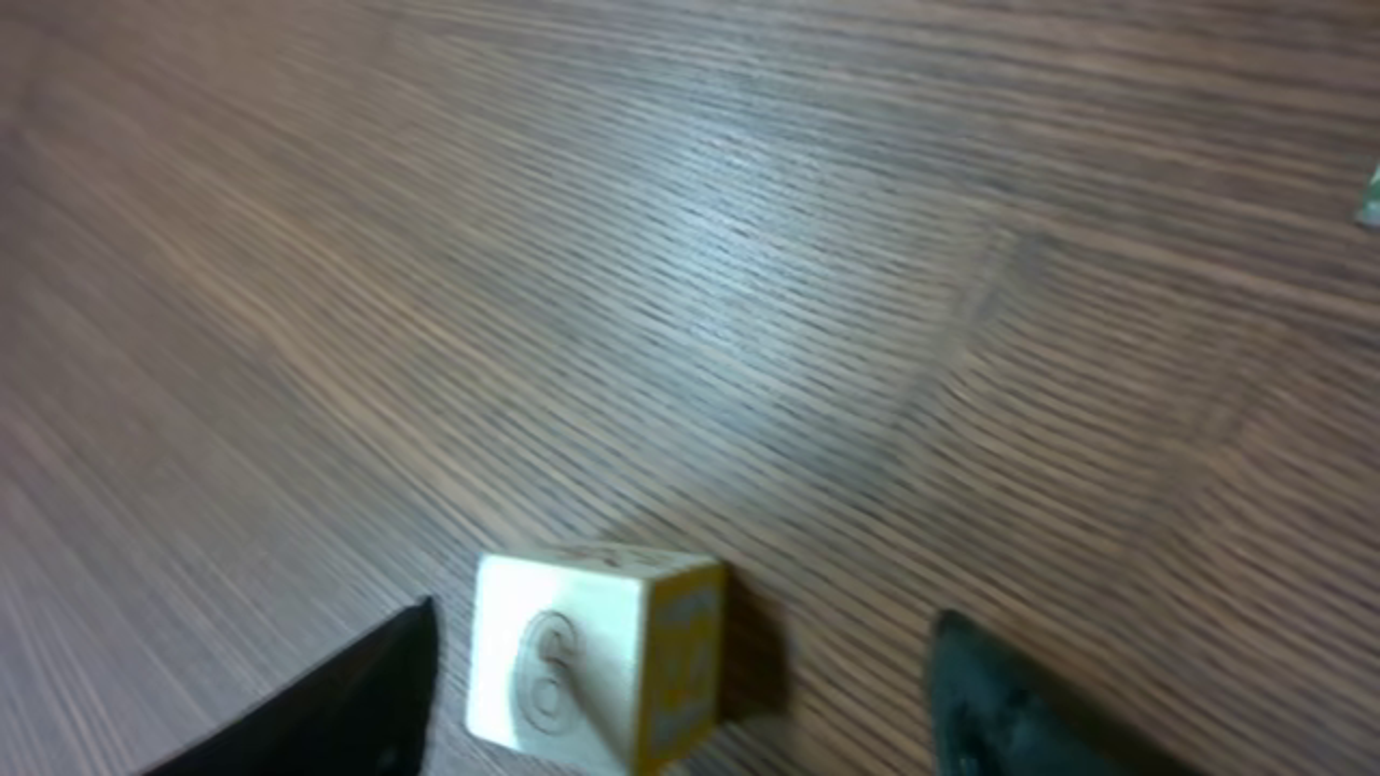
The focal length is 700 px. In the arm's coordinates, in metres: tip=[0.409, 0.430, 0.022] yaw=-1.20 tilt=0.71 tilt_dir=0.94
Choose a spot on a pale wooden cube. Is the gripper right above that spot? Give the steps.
Pale wooden cube: at (572, 671)
Where the gripper would land: (756, 610)
Gap right in the picture ≈ -0.019 m
Gap up in the picture ≈ -0.007 m
Picture right, in the arm's axes = (cos(yaw), sin(yaw)) = (cos(-1.20), sin(-1.20)) = (0.362, -0.932)
Picture up, in the arm's axes = (-sin(yaw), cos(yaw)) = (0.932, 0.362)
Move = gap right · picture right + gap up · picture up = -0.019 · (0.362, -0.932) + (-0.007) · (0.932, 0.362) = (-0.013, 0.015) m
Goal = tip + move = (0.409, 0.430) + (-0.013, 0.015) = (0.396, 0.445) m
Length of the move = √((-0.013)² + 0.015²) = 0.01985 m
Lined up (within 0.02 m)? 0.01985 < 0.02, so yes
